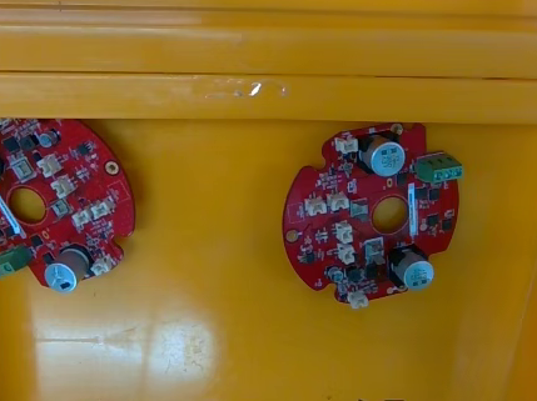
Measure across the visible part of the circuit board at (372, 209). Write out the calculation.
Actual span ≈ 8.6 cm
Edges: (303, 280), (427, 153)
Span in pixels = sqrt((427 - 303)^2 + (280 - 153)^2) = 177 px
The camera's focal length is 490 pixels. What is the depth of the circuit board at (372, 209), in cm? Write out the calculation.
Distance from the camera = focal length * actual span / span in pixels = 490 * 8.6 / 177 = 23.8 cm
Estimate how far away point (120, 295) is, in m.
0.261
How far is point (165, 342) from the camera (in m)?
0.272
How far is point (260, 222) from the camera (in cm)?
24.8
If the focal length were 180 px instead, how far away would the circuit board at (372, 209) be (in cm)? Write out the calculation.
Distance from the camera = focal length * actual span / span in pixels = 180 * 8.6 / 177 = 8.7 cm
